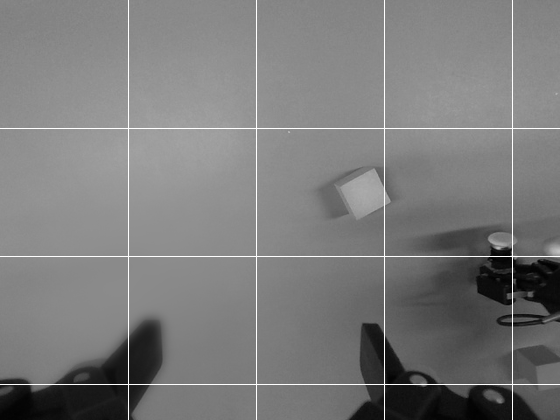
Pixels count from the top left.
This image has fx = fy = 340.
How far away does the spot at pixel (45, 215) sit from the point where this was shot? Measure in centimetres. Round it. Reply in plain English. It's 59 centimetres away.
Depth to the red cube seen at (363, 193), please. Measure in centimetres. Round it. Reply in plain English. 52 centimetres.
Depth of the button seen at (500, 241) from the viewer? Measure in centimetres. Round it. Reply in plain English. The depth is 52 centimetres.
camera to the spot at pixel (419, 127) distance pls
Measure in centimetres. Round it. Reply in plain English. Estimated at 55 centimetres.
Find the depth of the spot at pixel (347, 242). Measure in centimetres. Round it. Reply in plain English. Roughly 59 centimetres from the viewpoint.
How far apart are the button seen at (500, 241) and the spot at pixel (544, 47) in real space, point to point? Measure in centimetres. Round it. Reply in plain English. Around 31 centimetres, point to point.
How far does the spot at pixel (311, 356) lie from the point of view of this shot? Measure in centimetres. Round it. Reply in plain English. I'd say 63 centimetres.
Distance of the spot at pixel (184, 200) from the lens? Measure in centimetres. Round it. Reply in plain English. Close to 58 centimetres.
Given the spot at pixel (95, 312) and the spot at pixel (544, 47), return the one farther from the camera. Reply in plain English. It would be the spot at pixel (95, 312).
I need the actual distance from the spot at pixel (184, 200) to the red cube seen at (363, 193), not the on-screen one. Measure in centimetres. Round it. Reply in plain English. Somewhere around 30 centimetres.
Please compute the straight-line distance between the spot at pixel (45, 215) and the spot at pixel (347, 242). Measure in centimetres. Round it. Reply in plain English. They're about 53 centimetres apart.
